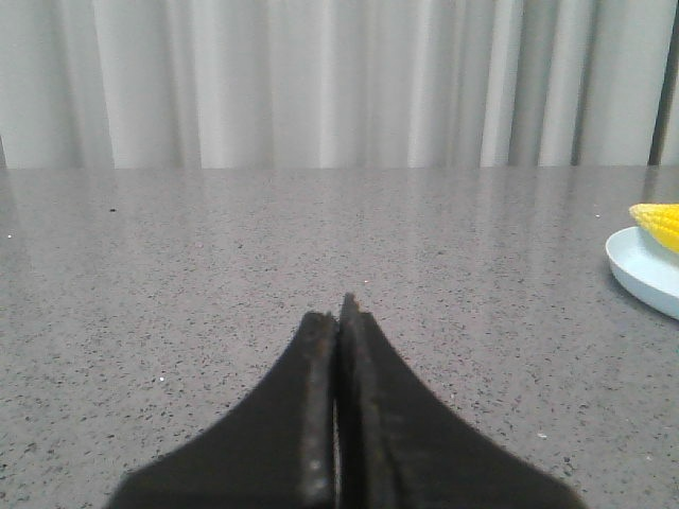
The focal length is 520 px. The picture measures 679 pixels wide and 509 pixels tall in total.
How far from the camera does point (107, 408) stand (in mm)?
259

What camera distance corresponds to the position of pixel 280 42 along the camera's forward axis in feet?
2.347

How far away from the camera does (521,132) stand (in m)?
0.778

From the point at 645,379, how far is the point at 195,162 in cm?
64.5

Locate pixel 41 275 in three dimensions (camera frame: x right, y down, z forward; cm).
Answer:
(-23.3, 3.5, 41.0)

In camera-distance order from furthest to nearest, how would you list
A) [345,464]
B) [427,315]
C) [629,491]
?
[427,315], [629,491], [345,464]

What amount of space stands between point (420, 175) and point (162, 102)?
14.98 inches

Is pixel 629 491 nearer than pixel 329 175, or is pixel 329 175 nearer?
pixel 629 491

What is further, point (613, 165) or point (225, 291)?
point (613, 165)

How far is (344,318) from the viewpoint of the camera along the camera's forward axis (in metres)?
0.121

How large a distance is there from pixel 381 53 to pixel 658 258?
44.9 cm

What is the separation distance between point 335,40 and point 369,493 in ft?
2.290

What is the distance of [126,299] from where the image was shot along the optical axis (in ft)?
1.212

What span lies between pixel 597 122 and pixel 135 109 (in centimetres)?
67.1

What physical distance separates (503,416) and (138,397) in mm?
182

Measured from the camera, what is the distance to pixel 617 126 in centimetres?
76.7

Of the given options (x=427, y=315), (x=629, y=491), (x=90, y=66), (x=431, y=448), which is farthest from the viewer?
(x=90, y=66)

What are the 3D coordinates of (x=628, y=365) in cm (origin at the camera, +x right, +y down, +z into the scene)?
(16.0, 7.5, 29.1)

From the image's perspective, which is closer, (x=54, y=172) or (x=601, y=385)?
(x=601, y=385)

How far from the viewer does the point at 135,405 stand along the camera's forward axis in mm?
260

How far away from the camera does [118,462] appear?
0.739 ft

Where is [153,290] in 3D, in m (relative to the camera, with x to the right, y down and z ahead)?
(-0.137, 0.043, 0.384)

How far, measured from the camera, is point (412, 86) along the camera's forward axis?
29.01 inches
